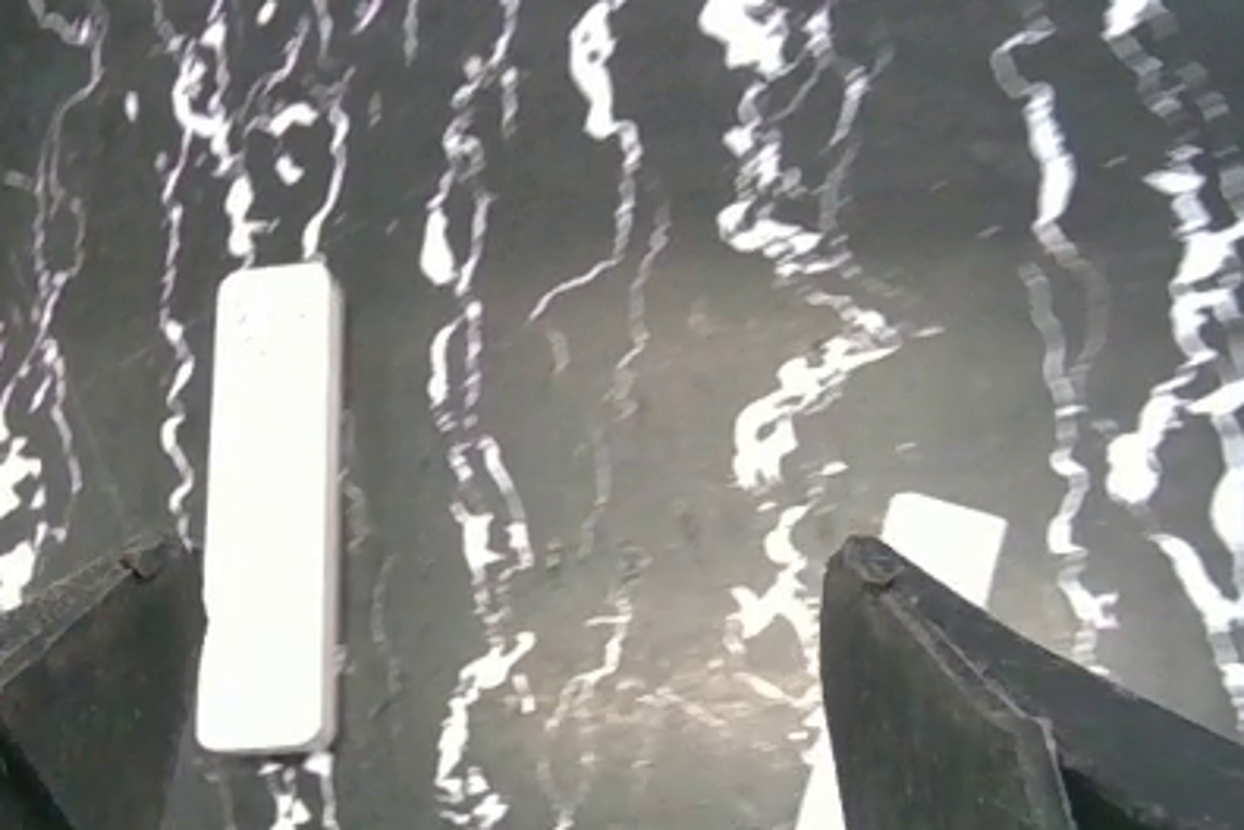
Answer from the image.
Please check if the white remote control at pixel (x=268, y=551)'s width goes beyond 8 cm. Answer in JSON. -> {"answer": false}
